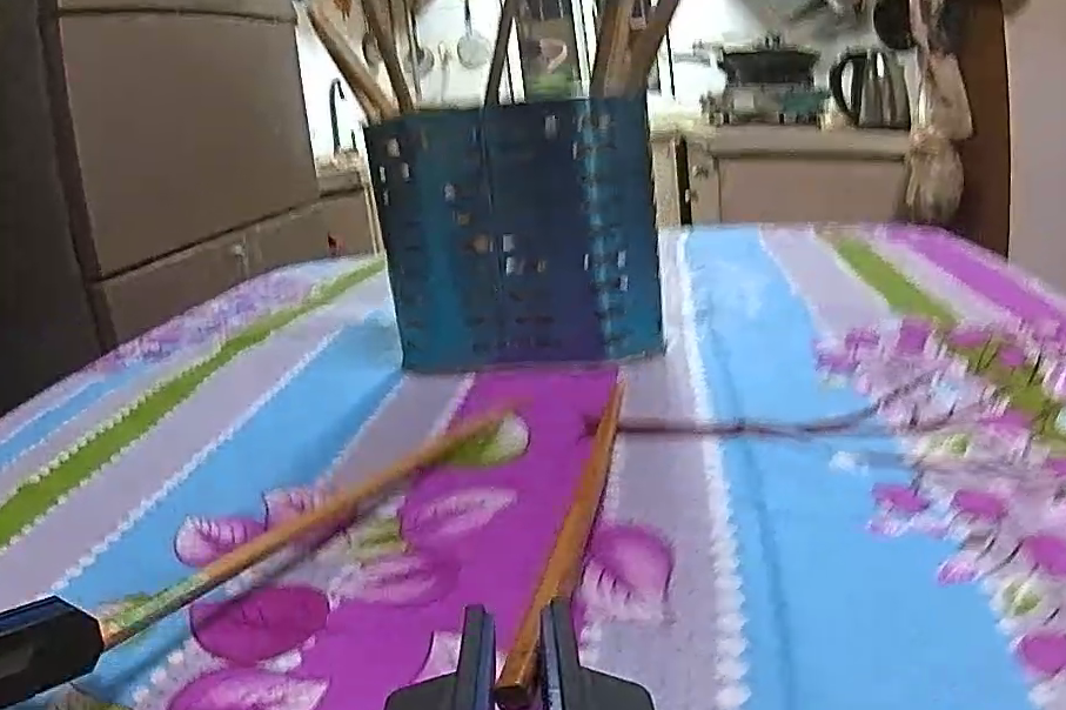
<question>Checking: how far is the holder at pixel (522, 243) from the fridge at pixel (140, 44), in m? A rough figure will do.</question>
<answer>0.78 metres.</answer>
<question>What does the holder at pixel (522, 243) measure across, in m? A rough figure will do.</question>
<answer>0.14 metres.</answer>
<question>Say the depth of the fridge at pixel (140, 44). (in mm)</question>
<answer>769 millimetres.</answer>
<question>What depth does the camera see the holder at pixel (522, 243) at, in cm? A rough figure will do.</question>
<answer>35 centimetres.</answer>
